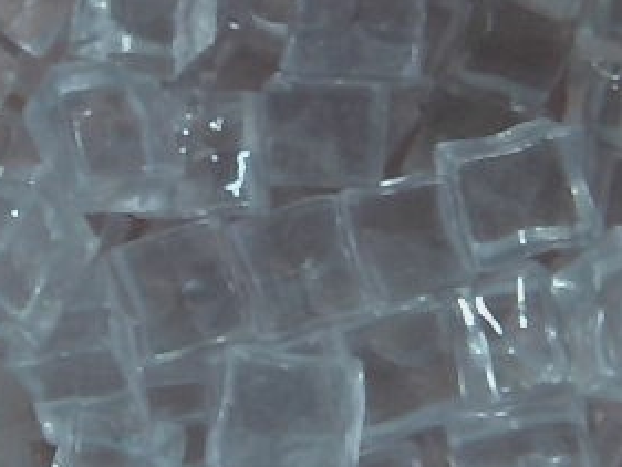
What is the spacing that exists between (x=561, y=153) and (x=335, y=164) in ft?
0.137

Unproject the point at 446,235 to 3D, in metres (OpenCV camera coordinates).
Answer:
(0.025, 0.000, 0.198)

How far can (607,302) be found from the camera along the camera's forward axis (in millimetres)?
186

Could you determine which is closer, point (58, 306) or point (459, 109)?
point (58, 306)

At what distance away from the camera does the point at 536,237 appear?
198 millimetres

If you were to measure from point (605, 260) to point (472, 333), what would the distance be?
27mm

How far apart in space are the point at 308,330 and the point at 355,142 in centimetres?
3.6

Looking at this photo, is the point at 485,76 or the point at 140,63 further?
the point at 485,76

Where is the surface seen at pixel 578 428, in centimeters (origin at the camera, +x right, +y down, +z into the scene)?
(4.7, 3.5, 19.2)

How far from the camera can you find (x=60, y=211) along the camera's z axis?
17.9 cm

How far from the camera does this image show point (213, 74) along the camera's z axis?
0.617 feet

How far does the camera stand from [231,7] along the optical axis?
187 millimetres

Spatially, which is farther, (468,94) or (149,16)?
(468,94)

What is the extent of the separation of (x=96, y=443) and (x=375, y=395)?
5.3 centimetres

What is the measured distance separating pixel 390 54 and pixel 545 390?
6.7 cm

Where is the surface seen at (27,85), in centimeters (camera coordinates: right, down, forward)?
(-4.9, -2.6, 17.5)

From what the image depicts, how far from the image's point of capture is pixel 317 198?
7.66 inches

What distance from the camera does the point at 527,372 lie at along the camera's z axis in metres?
0.194

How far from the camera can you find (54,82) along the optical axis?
0.174m

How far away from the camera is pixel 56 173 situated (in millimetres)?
178
